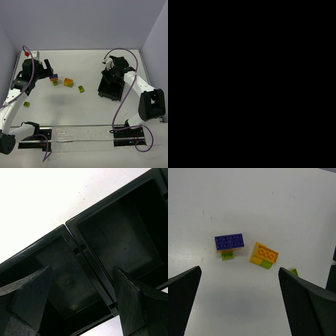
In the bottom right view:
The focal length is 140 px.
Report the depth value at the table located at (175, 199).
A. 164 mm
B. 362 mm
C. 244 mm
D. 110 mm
B
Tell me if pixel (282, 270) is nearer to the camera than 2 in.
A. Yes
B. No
B
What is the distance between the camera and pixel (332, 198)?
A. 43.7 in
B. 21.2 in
B
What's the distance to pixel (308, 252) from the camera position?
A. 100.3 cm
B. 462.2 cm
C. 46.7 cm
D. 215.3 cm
C
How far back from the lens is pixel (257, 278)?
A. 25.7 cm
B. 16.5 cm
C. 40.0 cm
C
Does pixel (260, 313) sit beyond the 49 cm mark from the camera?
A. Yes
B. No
B
